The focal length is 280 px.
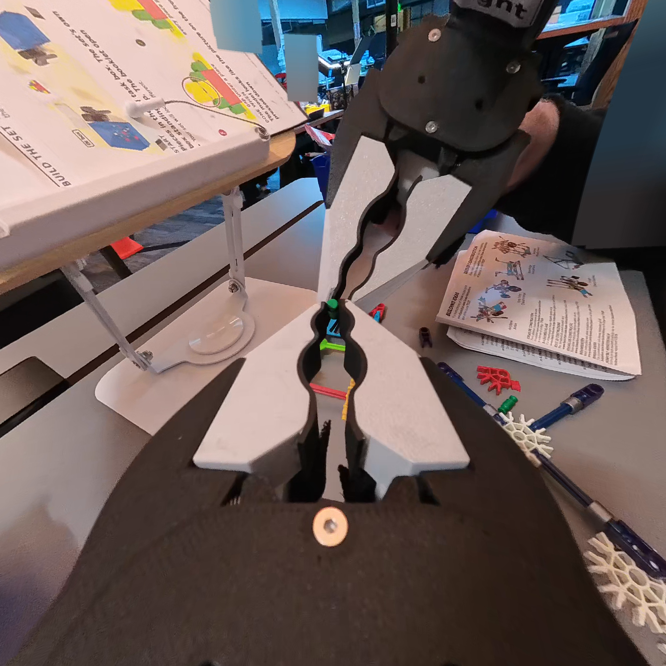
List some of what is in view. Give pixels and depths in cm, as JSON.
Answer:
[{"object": "booklet", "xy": [540, 306], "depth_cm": 25.7}, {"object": "small green peg", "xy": [331, 305], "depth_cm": 13.5}, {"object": "tilted instruction board", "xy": [108, 108], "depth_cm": 19.3}]

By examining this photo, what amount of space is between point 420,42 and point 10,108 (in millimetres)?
232

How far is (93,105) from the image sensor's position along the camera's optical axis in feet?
0.62

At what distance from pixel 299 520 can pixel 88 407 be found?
0.33m

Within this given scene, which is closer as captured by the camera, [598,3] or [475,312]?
[475,312]

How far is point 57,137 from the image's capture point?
170 millimetres

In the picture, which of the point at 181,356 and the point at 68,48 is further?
the point at 181,356

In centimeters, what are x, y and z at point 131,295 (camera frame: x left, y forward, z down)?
(30.8, 42.8, -5.8)

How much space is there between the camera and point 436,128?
137mm

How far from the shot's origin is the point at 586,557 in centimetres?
14.9

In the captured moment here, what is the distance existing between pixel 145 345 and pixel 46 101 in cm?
22.5

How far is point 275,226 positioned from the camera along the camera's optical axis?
54.7 centimetres

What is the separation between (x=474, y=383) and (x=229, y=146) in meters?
0.27

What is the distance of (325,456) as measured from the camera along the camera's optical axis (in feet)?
0.68

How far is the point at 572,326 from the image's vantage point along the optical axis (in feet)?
0.78

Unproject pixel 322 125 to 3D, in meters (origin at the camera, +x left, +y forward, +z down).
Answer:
(0.095, 2.509, -1.861)

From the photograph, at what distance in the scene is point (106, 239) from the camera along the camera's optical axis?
17.3cm

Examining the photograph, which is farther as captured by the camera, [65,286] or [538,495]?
[65,286]
